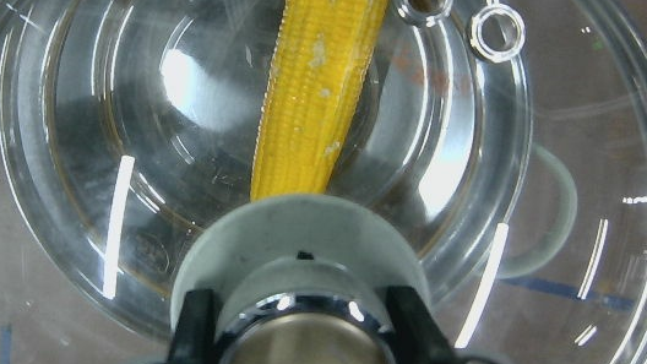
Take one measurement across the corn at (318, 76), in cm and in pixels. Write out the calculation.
True size ≈ 4.8 cm
Edges: (271, 63), (360, 88)
Size in the image = √((360 − 271)² + (88 − 63)²) = 92 px
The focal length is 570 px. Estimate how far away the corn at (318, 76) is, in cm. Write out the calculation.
Distance = focal length × true size ÷ size in the image = 570 × 4.8 ÷ 92 = 29.7 cm
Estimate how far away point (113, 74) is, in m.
0.29
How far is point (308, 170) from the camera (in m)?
0.30
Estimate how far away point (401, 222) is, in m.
0.29
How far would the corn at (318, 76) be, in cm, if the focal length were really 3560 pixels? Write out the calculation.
Distance = focal length × true size ÷ size in the image = 3560 × 4.8 ÷ 92 = 185.7 cm
